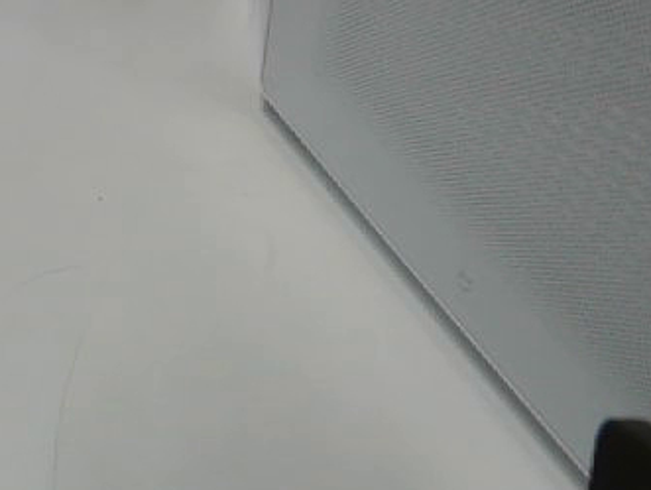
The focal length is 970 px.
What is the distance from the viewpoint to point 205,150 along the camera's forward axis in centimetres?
52.2

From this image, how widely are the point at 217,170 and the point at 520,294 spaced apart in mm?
178

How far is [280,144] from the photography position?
0.533m

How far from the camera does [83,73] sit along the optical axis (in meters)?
0.554

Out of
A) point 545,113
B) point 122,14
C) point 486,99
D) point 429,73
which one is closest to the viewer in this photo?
point 545,113

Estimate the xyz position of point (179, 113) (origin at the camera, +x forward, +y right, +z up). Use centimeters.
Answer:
(54.1, -8.1, 7.4)

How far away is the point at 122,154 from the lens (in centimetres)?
51.2

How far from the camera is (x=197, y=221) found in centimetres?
48.6

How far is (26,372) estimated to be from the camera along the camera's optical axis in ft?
1.351

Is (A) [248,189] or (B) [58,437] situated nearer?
(B) [58,437]

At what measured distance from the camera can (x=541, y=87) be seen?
0.369 metres

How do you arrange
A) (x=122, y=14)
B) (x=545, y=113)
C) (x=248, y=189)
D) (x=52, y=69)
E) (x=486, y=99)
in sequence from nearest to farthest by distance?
(x=545, y=113), (x=486, y=99), (x=248, y=189), (x=52, y=69), (x=122, y=14)

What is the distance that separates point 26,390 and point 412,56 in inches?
8.65

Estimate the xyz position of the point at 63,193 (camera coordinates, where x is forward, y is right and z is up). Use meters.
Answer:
(0.488, -0.134, 0.027)

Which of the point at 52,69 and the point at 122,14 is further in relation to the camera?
the point at 122,14

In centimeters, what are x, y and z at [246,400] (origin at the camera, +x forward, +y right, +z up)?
(41.8, -3.4, -6.8)

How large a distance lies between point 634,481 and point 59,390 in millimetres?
332

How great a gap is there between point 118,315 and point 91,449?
0.071 m

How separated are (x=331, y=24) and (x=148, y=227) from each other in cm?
13.2

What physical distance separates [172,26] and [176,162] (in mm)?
120

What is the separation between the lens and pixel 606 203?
1.179ft

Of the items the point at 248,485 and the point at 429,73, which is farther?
the point at 429,73

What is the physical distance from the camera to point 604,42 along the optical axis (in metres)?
0.339
